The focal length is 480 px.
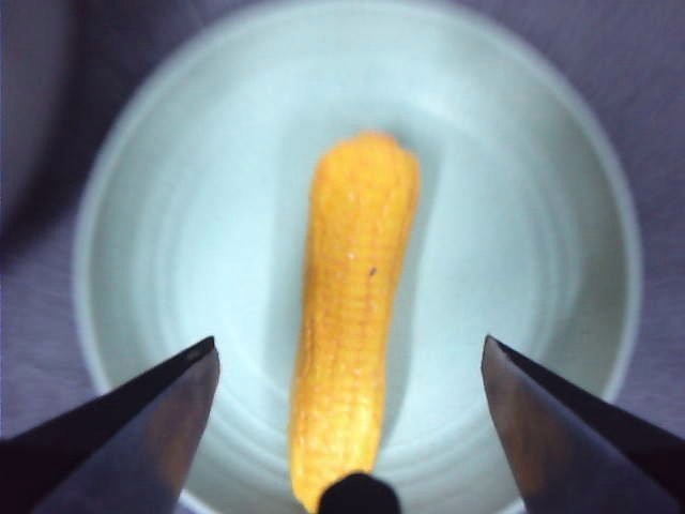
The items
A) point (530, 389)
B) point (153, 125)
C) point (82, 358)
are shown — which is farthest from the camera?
point (82, 358)

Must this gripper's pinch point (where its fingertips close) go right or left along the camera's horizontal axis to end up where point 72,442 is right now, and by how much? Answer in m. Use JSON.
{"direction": "left", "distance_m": 0.044}

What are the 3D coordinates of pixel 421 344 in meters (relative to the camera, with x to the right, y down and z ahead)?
(0.029, 0.036, 0.198)

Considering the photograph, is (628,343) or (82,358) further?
(82,358)

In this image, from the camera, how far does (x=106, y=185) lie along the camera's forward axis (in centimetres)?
17.8

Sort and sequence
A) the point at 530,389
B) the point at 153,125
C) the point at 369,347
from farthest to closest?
the point at 153,125
the point at 369,347
the point at 530,389

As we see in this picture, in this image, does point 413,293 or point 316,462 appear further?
point 413,293

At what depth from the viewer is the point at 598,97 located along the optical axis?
205mm

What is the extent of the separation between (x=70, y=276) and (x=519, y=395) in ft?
0.608

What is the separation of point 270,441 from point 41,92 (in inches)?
6.02

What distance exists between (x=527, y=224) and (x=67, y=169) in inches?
7.64

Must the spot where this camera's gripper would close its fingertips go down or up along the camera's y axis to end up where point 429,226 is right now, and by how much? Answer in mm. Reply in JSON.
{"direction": "up", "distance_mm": 38}

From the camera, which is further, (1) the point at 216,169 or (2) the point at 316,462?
(1) the point at 216,169

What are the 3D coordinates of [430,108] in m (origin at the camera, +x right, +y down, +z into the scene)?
(0.033, -0.060, 0.197)

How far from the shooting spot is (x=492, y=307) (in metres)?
0.197

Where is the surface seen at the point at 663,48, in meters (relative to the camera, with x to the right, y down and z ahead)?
(0.133, -0.088, 0.205)

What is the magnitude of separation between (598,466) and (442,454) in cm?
11.7

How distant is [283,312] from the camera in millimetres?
199

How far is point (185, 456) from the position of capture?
0.110m

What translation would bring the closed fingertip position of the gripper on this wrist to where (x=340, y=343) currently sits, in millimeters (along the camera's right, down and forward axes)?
(-3, 3, 27)

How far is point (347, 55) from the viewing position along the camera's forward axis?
191 mm

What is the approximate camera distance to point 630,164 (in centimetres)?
20.4

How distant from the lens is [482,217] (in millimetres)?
198

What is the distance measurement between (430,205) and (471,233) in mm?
20

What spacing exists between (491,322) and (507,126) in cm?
7.9

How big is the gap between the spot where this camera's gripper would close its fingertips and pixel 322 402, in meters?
0.038

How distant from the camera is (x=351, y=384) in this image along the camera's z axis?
161 mm
